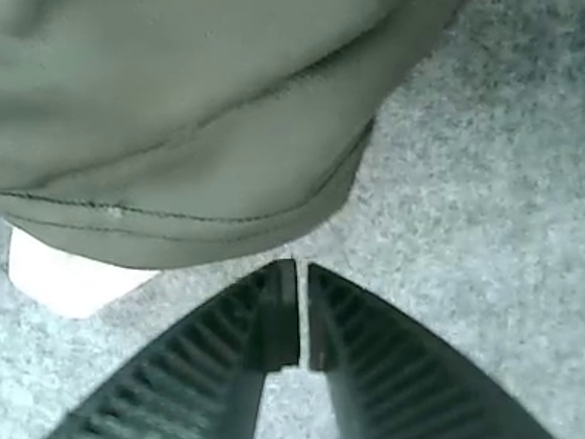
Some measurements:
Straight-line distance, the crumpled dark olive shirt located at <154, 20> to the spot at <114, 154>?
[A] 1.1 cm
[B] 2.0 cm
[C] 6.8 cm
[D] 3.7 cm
D
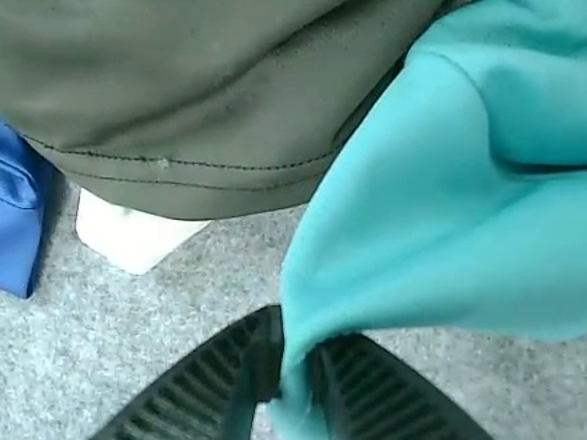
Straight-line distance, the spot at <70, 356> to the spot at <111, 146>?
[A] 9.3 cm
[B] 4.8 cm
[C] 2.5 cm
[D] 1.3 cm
A
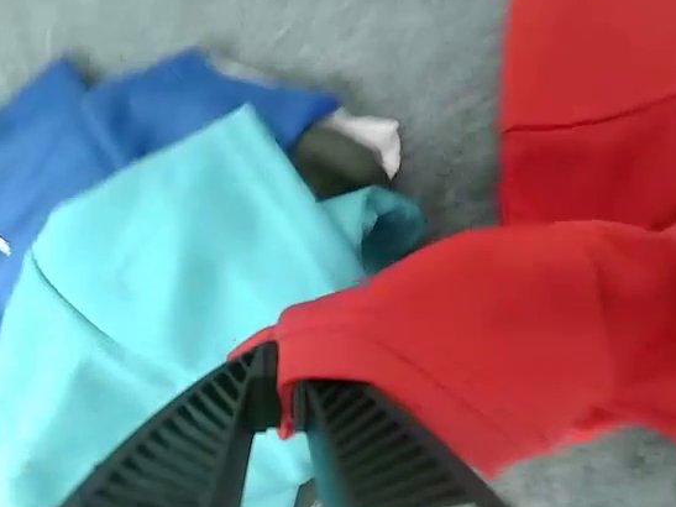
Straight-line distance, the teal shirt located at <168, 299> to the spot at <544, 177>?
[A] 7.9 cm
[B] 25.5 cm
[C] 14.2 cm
C
